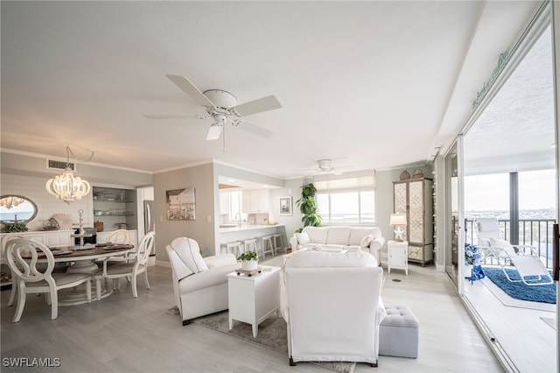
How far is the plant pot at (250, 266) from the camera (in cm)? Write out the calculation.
Edge pixels: (241, 265), (258, 264)
Physical size ≈ 20.2 cm
Size in the image = √((258 − 241)² + (265 − 264)²) = 17 px
Focal length ≈ 230 px
Distance from the camera = focal length × physical size / size in the image = 230 × 20.2 / 17 = 273.3 cm
